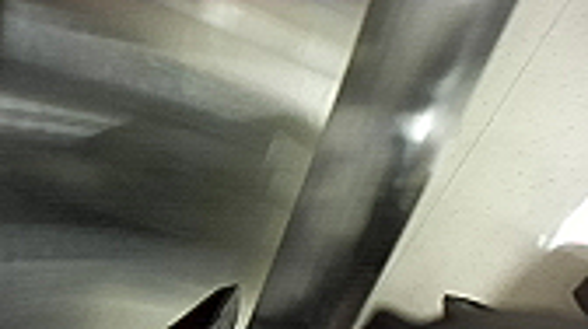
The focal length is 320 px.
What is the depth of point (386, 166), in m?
0.125
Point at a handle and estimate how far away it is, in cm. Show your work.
Pixel: (369, 176)
Edges: (327, 131), (424, 179)
Size in pixels = √((424 − 327)² + (179 − 131)²) = 108 px
True size ≈ 4.4 cm
Depth = focal length × true size ÷ size in pixels = 320 × 4.4 ÷ 108 = 13.0 cm
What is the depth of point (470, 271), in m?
0.735
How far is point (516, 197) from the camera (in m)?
0.686
